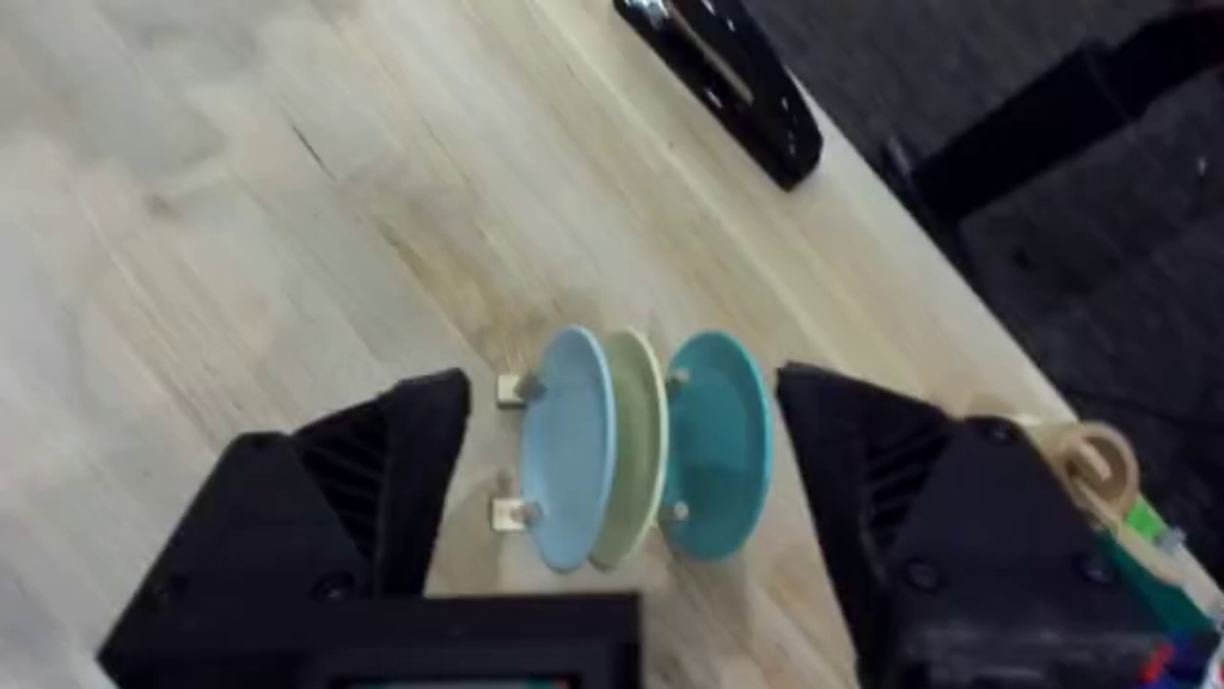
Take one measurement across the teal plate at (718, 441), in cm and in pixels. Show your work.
Actual size ~ 11.0 cm
Edge pixels: (713, 560), (723, 332)
Apparent size = sqrt((723 - 713)**2 + (560 - 332)**2) = 228 px
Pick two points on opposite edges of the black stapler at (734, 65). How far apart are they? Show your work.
Actual size ~ 6.0 cm
Edge pixels: (698, 99), (765, 37)
Apparent size = sqrt((765 - 698)**2 + (99 - 37)**2) = 91 px
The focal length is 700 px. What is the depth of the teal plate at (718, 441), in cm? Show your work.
Distance from the camera = focal length * actual size / apparent size = 700 * 11.0 / 228 = 33.8 cm
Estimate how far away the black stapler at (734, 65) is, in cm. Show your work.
Distance from the camera = focal length * actual size / apparent size = 700 * 6.0 / 91 = 46.2 cm
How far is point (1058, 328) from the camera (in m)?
1.643
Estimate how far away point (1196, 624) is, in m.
0.493
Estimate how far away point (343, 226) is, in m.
0.405
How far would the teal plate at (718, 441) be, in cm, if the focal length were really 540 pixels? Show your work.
Distance from the camera = focal length * actual size / apparent size = 540 * 11.0 / 228 = 26.1 cm
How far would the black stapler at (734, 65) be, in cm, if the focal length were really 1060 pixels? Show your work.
Distance from the camera = focal length * actual size / apparent size = 1060 * 6.0 / 91 = 69.9 cm
